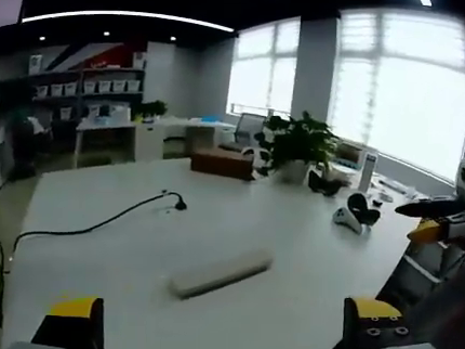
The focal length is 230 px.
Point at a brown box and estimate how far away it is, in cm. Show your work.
Position in the image: (217, 162)
Edge pixels: (191, 157), (252, 168)
Size in the image = sqrt((252 - 191)^2 + (168 - 157)^2) = 62 px
Real size: about 30.3 cm
Distance = focal length * real size / size in the image = 230 * 30.3 / 62 = 112.4 cm
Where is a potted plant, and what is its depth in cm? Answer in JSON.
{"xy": [300, 144], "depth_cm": 107.8}
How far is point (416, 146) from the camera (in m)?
1.84
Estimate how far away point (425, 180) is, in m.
1.77
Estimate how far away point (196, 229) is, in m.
0.64
